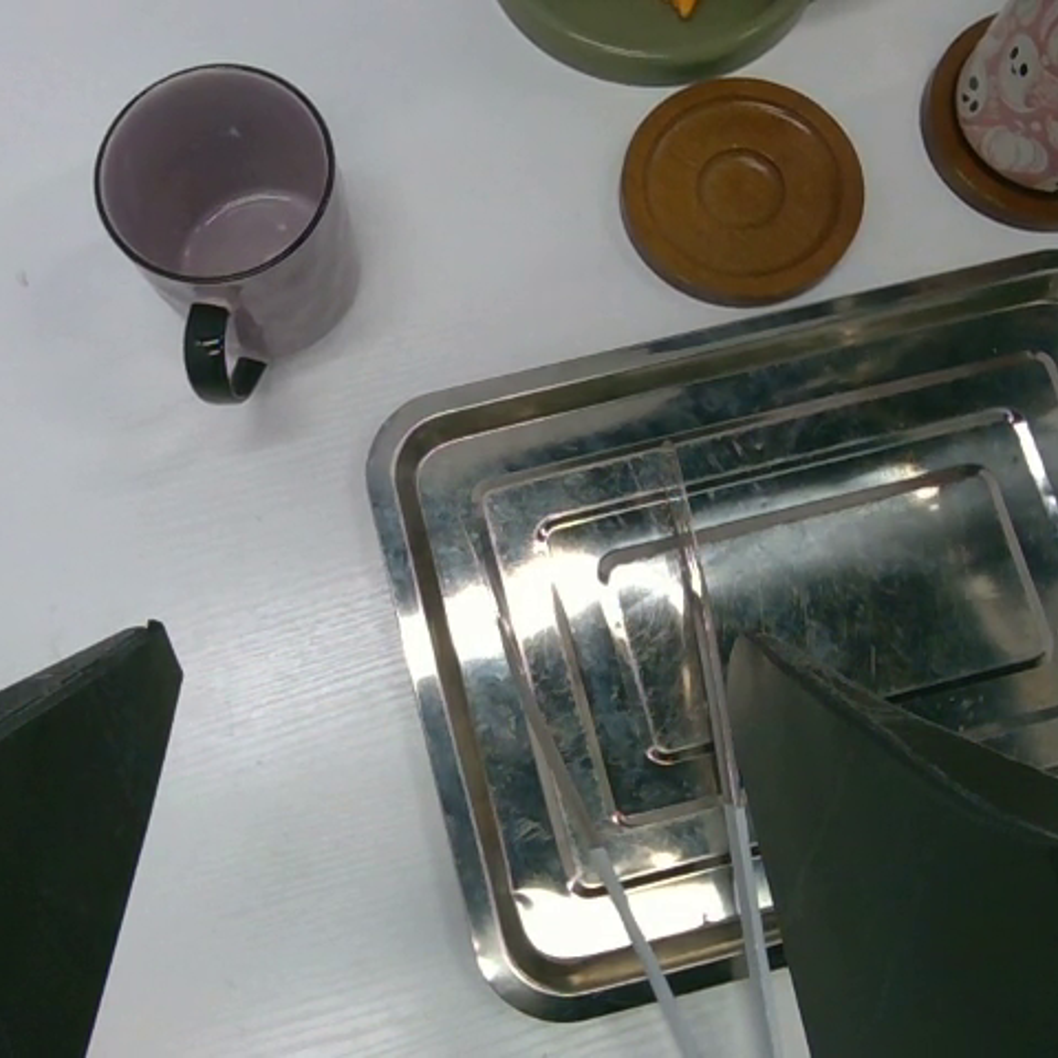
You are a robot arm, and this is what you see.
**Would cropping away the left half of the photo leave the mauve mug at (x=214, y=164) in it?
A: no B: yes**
A

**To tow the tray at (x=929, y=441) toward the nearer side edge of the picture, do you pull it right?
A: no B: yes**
B

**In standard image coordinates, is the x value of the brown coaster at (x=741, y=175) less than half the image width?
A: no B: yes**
A

